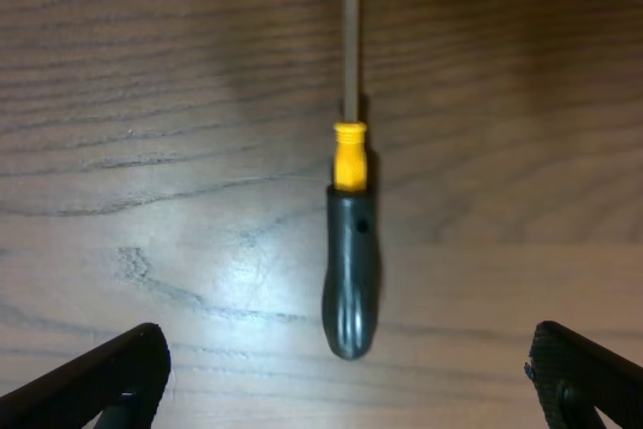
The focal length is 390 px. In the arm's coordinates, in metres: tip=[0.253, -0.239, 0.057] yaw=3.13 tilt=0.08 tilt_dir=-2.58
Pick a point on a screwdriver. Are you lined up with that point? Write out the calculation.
Screwdriver: at (351, 281)
Spot straight below the gripper: (332, 252)
Offset right in the image ≈ 0.007 m
Offset up in the image ≈ -0.012 m
Image right, in the arm's axes = (cos(yaw), sin(yaw)) = (cos(3.13), sin(3.13)) = (-1.000, 0.012)
Image up, in the arm's axes = (-sin(yaw), cos(yaw)) = (-0.012, -1.000)
Move = offset right × image right + offset up × image up = 0.007 × (-1.000, 0.012) + (-0.012) × (-0.012, -1.000) = (-0.007, 0.012) m
Target = tip + move = (0.253, -0.239) + (-0.007, 0.012) = (0.246, -0.227) m
Distance to move = √((-0.007)² + 0.012²) = 0.014 m
Lined up (within 0.02 m)? 0.014 < 0.02, so yes
